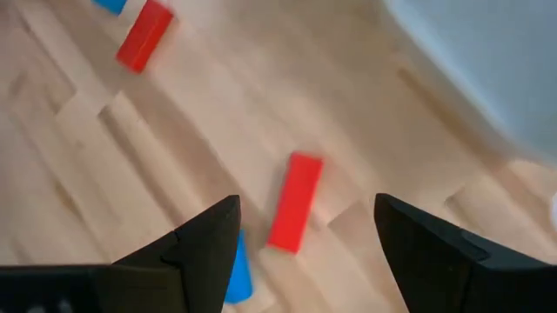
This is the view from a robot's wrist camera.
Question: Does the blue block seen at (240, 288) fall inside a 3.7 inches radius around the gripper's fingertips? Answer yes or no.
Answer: No.

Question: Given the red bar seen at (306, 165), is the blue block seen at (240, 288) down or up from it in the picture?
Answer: down

